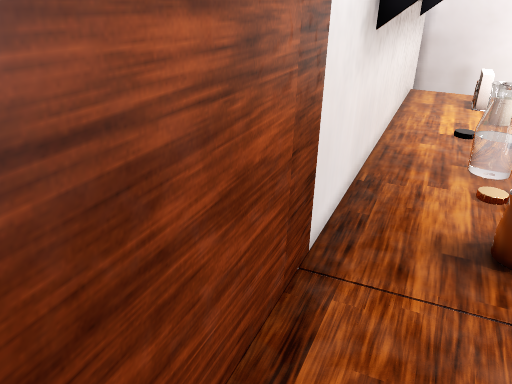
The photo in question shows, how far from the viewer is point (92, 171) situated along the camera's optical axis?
208 mm

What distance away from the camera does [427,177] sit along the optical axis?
0.959 metres

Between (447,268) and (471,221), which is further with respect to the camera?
(471,221)

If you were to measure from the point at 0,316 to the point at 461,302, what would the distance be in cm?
54.5

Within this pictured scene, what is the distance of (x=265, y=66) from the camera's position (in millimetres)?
375

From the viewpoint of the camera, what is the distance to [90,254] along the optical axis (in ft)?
0.713

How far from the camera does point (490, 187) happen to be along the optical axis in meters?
0.879

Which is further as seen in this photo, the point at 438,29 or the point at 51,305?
the point at 438,29

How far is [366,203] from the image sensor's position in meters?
0.829

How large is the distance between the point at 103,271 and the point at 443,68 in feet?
6.635

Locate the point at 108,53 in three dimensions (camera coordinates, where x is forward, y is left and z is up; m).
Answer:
(0.202, 0.069, 0.064)

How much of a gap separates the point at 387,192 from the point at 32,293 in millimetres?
781

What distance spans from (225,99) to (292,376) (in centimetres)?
29.4

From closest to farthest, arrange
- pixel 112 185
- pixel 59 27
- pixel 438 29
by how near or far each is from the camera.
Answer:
pixel 59 27 → pixel 112 185 → pixel 438 29

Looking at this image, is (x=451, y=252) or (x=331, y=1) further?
(x=451, y=252)

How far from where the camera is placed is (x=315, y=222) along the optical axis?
0.678 metres

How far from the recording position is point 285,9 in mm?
392

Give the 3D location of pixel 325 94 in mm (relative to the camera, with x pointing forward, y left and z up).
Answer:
(584, -93, 131)

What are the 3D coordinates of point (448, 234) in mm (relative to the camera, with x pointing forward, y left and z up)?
(728, -322, -71)

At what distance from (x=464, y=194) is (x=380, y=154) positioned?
258mm

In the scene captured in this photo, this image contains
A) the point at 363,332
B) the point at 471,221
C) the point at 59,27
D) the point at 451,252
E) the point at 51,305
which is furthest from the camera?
the point at 471,221

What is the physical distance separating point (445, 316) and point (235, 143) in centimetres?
36.9

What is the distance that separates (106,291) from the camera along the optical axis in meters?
0.235
